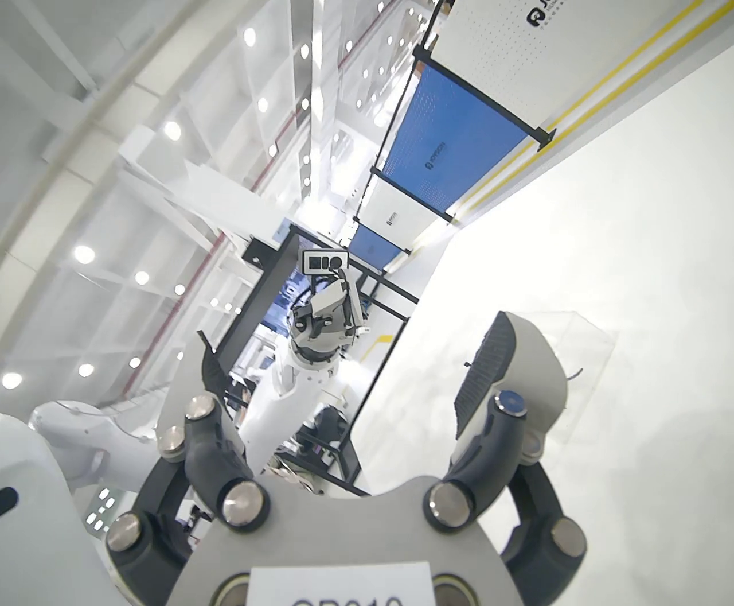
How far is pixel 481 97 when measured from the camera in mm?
1692

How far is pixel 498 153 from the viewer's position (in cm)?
200.8

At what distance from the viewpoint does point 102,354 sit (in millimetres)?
3653

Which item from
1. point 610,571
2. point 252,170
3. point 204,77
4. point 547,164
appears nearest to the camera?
point 610,571

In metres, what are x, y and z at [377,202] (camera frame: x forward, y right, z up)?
(2.856, 0.189, 0.990)

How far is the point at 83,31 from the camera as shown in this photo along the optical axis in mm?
1996

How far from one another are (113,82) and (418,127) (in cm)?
283.7

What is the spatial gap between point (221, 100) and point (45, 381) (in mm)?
3885

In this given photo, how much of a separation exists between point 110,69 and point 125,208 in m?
1.333

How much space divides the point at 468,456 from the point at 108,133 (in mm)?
3702

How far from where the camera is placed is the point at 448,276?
0.624 meters

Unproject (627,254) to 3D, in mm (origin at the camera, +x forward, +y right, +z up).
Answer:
(241, 244, 42)

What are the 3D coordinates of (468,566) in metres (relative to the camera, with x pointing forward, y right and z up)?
(0.050, 0.021, -0.049)

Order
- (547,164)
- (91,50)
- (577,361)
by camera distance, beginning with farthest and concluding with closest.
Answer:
(91,50) > (547,164) > (577,361)

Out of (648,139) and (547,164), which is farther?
(547,164)

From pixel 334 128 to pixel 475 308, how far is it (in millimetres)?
5626

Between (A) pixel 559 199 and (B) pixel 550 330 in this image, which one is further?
(A) pixel 559 199

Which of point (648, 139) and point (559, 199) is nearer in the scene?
point (648, 139)

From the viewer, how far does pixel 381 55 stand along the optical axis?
5.050 metres

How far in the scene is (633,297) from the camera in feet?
0.711

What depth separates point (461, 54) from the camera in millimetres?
1488

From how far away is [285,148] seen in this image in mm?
4626

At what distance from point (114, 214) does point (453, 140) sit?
3.448 metres
